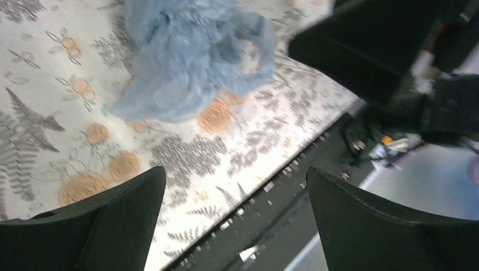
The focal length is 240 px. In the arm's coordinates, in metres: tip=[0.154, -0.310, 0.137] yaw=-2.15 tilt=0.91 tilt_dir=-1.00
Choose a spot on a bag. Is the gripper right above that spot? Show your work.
Bag: at (186, 56)
Going straight down, the gripper lands at: (184, 148)
Gap right in the image ~ -0.019 m
Gap up in the image ~ 0.075 m
Image right, in the arm's axes = (cos(yaw), sin(yaw)) = (cos(-2.15), sin(-2.15)) = (-0.547, -0.837)
Image up, in the arm's axes = (-sin(yaw), cos(yaw)) = (0.837, -0.547)
Move = gap right * image right + gap up * image up = -0.019 * (-0.547, -0.837) + 0.075 * (0.837, -0.547) = (0.073, -0.025) m
New position = tip + move = (0.154, -0.310) + (0.073, -0.025) = (0.227, -0.335) m
Length of the move = sqrt(0.073**2 + (-0.025)**2) = 0.077 m
Lined up (within 0.02 m)? 0.077 >= 0.02, so no
